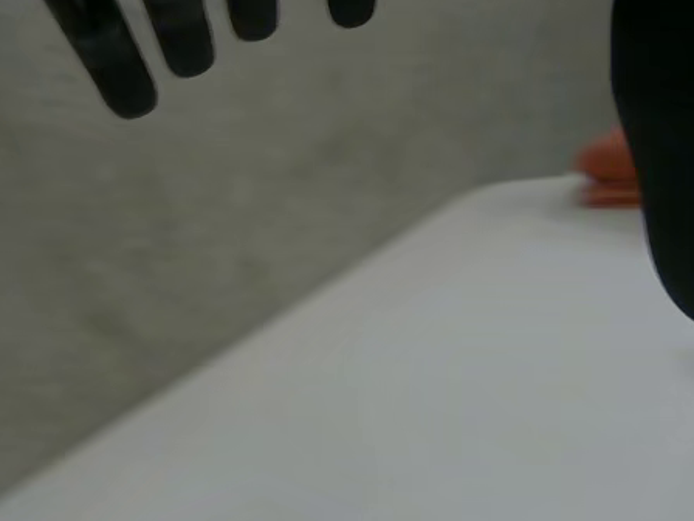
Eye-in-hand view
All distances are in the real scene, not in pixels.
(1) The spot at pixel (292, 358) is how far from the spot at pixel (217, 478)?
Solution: 178 millimeters
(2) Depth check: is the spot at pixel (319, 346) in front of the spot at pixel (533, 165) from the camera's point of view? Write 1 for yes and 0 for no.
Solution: 1
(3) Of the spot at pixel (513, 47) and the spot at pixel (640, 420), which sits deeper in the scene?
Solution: the spot at pixel (513, 47)
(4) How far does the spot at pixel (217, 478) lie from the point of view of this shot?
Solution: 475 millimeters
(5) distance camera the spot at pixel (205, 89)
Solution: 728 millimeters
